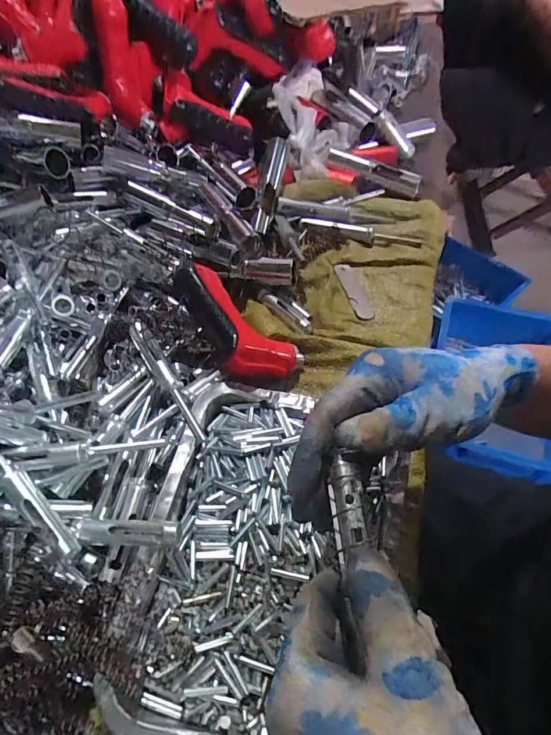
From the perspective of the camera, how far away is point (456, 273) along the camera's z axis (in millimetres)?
1206

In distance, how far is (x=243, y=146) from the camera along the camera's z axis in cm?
56.2

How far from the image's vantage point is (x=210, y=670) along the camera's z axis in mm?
255

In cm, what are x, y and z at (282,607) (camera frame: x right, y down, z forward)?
(0.5, 17.0, 28.0)

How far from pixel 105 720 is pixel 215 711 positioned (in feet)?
0.218

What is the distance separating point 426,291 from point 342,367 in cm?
14.2

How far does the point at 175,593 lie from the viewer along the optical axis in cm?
28.1

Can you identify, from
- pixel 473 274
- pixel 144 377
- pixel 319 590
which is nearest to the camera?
pixel 319 590

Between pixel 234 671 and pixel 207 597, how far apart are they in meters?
0.048

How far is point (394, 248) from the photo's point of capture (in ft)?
1.644

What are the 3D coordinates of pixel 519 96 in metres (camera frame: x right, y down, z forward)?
(0.536, -0.590, 1.000)

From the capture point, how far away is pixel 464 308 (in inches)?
35.01

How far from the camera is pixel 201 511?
1.019 feet

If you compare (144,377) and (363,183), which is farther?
(363,183)

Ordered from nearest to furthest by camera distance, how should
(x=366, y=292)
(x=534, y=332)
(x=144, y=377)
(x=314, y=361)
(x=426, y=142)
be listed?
(x=144, y=377) < (x=314, y=361) < (x=366, y=292) < (x=426, y=142) < (x=534, y=332)

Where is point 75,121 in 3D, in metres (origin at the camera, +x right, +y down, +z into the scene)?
(-0.225, -0.273, 0.482)

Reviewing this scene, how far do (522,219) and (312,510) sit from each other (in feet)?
4.810

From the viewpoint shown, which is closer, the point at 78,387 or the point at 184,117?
the point at 78,387

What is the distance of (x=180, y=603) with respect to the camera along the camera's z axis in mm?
279

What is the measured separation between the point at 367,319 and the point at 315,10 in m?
0.663

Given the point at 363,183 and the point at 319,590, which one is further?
the point at 363,183

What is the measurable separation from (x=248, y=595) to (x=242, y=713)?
0.223ft

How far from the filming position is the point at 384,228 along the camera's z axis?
1.713 feet
